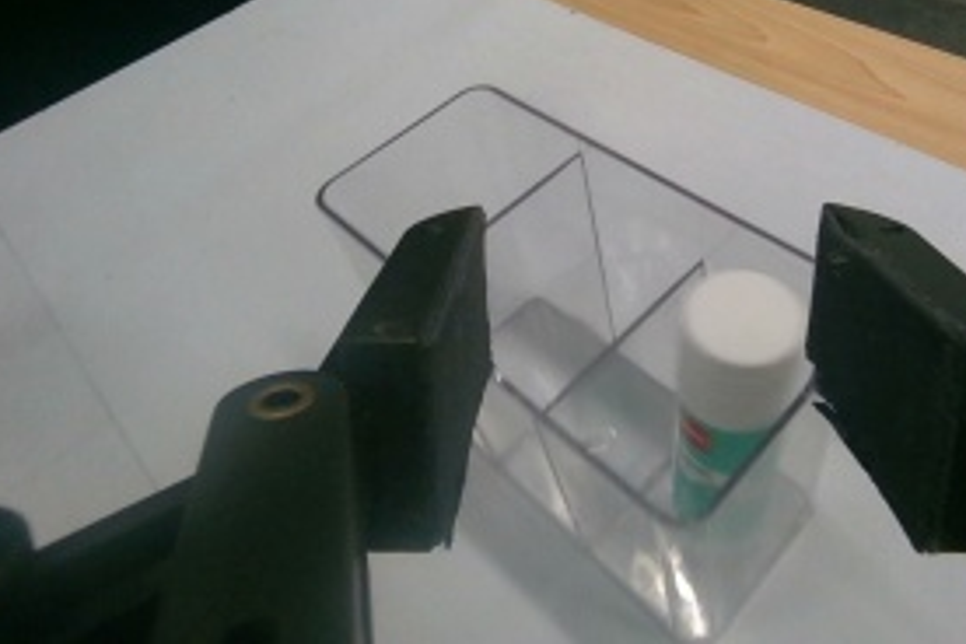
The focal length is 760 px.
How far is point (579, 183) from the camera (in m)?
0.210
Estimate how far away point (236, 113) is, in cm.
41.2
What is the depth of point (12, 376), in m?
0.304
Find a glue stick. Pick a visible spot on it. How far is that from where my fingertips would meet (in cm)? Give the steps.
Where the fingertips would meet: at (643, 267), depth ≈ 11.2 cm
Glue stick: at (740, 309), depth ≈ 15.2 cm
Ahead = object depth - fingertip depth = 15.2 - 11.2 = 4.0 cm
Right of the fingertips ≈ 2.2 cm
Down from the fingertips ≈ 1.1 cm
Total distance = √(ahead² + right² + down²) = √(4.0² + 2.2² + 1.1²) = 4.7 cm
